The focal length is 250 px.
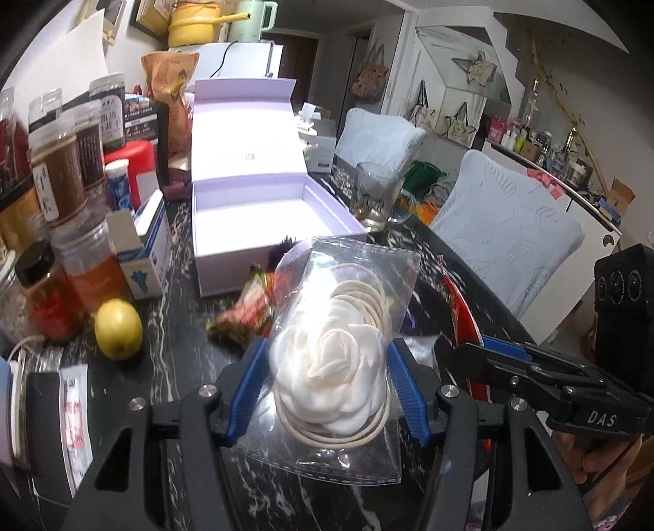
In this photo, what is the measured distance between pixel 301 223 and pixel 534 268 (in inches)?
23.37

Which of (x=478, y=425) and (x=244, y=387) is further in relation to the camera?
(x=244, y=387)

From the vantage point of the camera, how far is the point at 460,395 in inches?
2.80

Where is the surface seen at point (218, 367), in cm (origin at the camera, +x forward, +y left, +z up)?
(21.4, 10.2, -8.8)

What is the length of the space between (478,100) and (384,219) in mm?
2760

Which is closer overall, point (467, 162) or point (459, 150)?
point (467, 162)

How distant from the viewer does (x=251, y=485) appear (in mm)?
139

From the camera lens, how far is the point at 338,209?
15.51 inches

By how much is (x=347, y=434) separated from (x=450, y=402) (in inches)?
1.71

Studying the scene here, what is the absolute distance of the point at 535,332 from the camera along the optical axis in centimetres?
126.9

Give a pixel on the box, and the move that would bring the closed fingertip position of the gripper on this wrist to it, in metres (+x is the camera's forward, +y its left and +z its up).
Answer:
[253, 221], offset (0.280, 0.123, 0.129)

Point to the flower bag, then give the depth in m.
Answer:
(332,327), 0.108 m

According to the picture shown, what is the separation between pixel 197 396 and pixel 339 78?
146.79 inches

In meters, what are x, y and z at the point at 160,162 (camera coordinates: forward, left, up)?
(0.365, 0.314, 0.216)

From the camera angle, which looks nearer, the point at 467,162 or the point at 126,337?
the point at 126,337

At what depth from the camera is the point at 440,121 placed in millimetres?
1967

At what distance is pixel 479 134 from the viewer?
6.848 ft

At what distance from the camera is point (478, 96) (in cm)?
180.2

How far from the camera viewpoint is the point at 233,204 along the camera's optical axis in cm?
43.6
